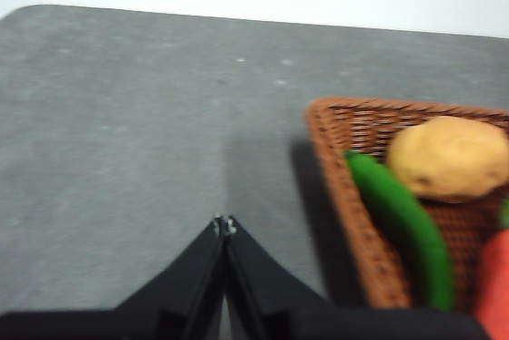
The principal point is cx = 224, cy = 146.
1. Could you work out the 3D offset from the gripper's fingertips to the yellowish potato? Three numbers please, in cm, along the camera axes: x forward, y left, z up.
(15.4, -15.4, 1.8)
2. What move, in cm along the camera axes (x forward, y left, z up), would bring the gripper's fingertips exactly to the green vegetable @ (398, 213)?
(13.6, -11.2, -1.7)
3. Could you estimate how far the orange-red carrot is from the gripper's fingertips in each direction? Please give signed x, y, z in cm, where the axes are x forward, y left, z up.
(8.2, -13.9, -5.6)
